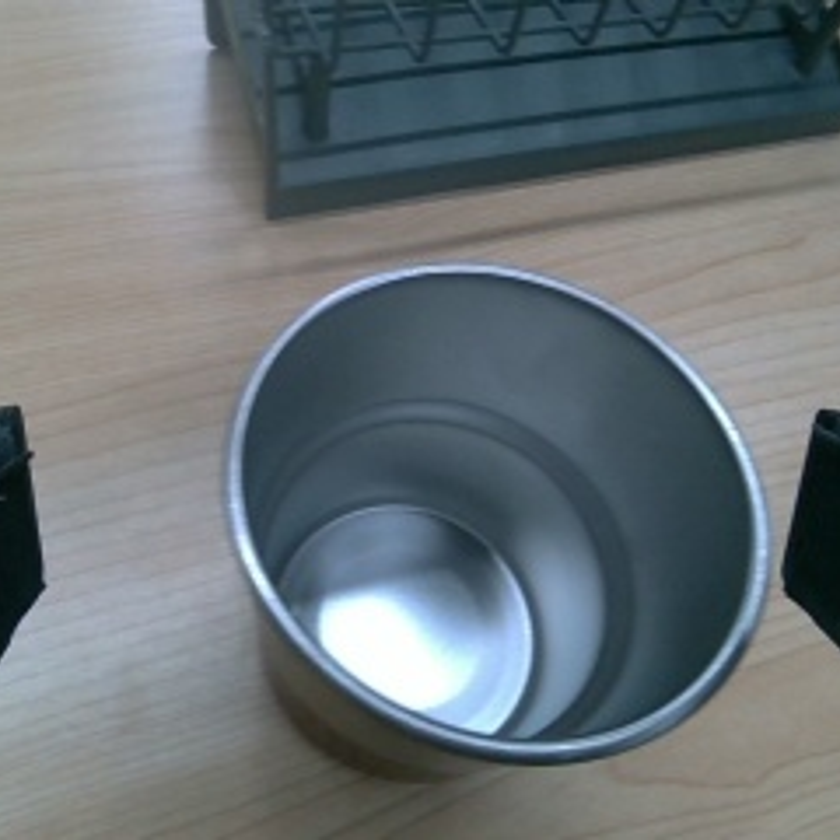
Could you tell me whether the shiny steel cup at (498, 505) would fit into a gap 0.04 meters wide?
No
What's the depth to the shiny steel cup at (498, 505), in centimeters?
17.5 centimeters
